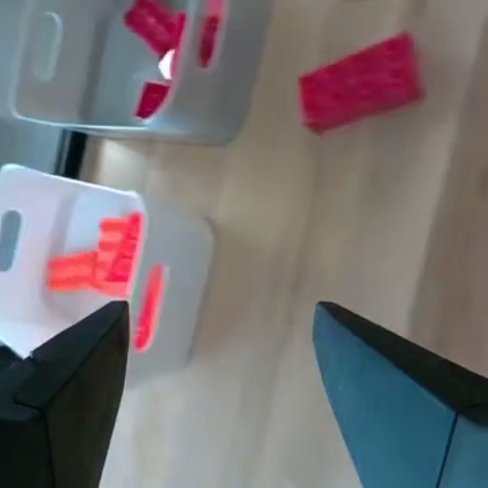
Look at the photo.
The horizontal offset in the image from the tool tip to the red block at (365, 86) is 8.5 cm to the right.
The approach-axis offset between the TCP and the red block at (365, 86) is 15.6 cm.
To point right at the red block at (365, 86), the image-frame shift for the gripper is up.
